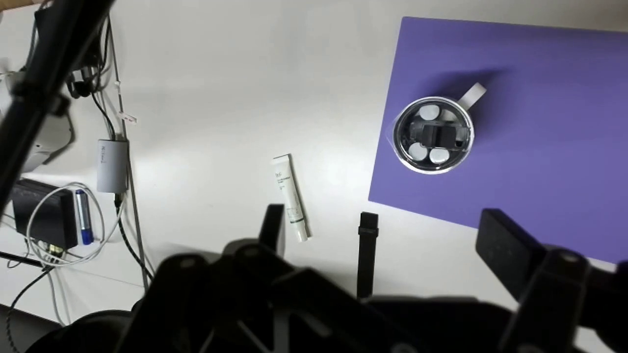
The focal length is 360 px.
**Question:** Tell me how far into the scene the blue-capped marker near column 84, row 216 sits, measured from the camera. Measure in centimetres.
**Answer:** It's 79.5 centimetres away.

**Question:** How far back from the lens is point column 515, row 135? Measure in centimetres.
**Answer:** Depth: 45.3 centimetres.

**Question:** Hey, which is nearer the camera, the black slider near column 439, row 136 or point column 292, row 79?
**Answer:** The black slider near column 439, row 136, by the look of it.

